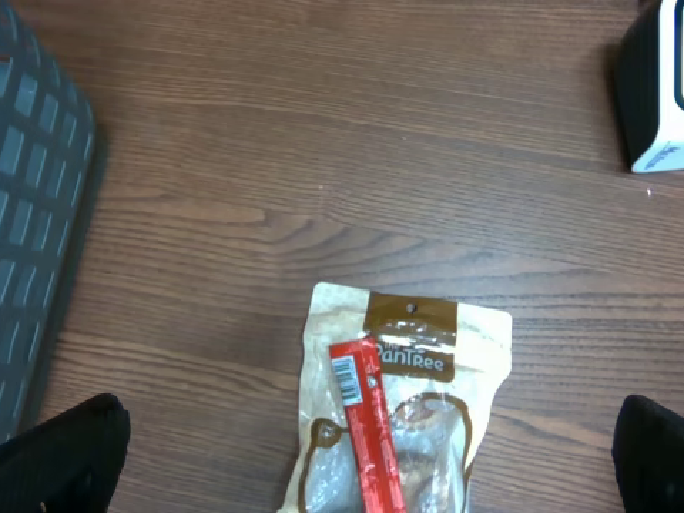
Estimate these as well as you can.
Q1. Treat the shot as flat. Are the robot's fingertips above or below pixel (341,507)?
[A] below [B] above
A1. B

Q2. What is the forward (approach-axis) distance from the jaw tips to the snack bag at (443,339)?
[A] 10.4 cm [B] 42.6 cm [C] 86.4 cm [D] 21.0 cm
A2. D

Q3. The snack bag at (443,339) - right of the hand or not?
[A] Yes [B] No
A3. A

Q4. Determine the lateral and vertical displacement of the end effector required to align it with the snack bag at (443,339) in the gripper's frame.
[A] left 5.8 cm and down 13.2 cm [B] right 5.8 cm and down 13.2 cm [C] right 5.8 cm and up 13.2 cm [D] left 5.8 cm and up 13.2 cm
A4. B

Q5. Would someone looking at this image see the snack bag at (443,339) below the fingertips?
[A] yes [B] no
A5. B

